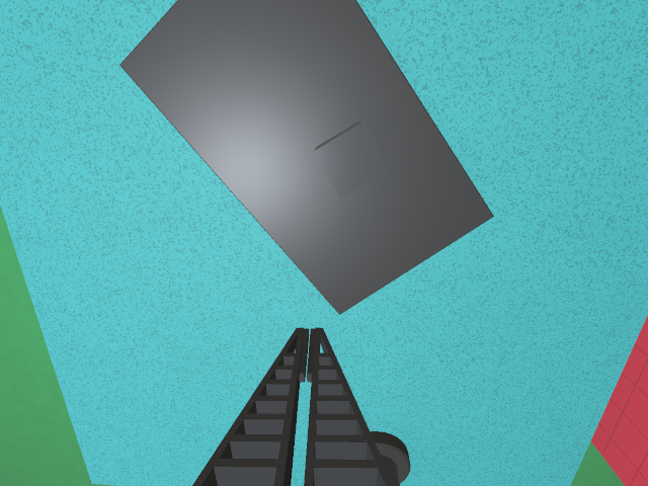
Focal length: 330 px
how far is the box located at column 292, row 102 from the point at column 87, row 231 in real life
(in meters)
0.279 meters
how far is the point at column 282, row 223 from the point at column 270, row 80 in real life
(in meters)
0.100 meters
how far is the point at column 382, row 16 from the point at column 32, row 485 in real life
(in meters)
2.854 meters
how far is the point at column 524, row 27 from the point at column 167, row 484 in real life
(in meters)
0.711 meters
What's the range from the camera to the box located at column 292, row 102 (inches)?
9.0 inches
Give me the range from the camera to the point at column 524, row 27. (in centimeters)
27.4 centimeters
